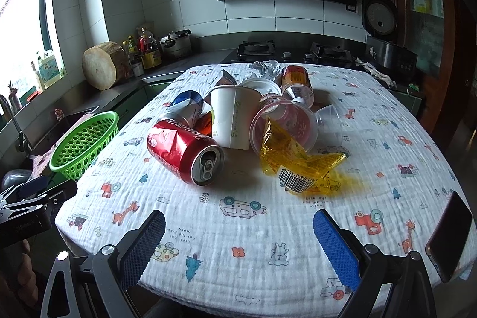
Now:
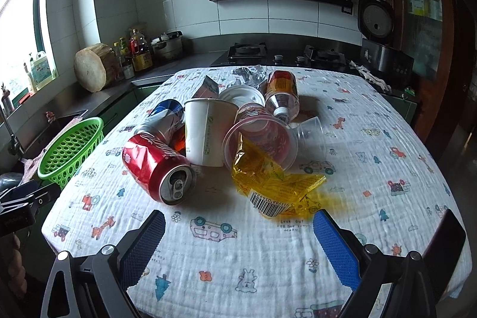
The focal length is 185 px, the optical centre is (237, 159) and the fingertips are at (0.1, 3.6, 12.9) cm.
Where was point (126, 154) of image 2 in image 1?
[152, 139]
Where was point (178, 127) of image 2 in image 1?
[201, 116]
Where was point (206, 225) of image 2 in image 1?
[235, 203]
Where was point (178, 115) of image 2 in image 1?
[200, 104]
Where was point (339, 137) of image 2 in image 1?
[351, 126]
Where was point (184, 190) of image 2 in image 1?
[213, 171]
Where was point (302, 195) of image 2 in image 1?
[324, 173]
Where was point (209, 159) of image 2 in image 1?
[236, 142]
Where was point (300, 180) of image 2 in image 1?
[323, 157]
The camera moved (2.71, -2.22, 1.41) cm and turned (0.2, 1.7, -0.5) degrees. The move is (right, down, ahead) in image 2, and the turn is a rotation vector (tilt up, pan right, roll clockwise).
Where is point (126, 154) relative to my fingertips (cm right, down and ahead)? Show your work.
Same point in image 1: (152, 139)
Lens distortion: too large to triangulate
Depth ≈ 22.5 cm
Right of the camera ≈ -15.7 cm
Down from the camera ≈ -0.7 cm
Offset = (right, down, depth) - fingertips = (-15.7, -0.7, 22.5) - (0.1, 3.6, 12.9) = (-15.8, -4.3, 9.6) cm
Between the fingers? no
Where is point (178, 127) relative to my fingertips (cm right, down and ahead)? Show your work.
Same point in image 1: (201, 116)
Lens distortion: small
Without the rotation = (201, 116) rotated by (-0.2, -1.7, 0.5) degrees = (196, 116)
Disparity in x = 196 - 178 = 18 px
Pixels from centre = 196 - 237 = -41 px
Depth = (focal length * move right - pixels from centre * move ahead) / disparity = (185 * 2.71 - (-41) * 1.41) / 18 = (501.35 - (-57.81)) / 18 = 559.16 / 18 = 31.1 cm
Right of the camera ≈ -10.4 cm
Down from the camera ≈ -5.6 cm
Offset = (right, down, depth) - fingertips = (-10.4, -5.6, 31.1) - (0.1, 3.6, 12.9) = (-10.5, -9.2, 18.2) cm
Between the fingers? no
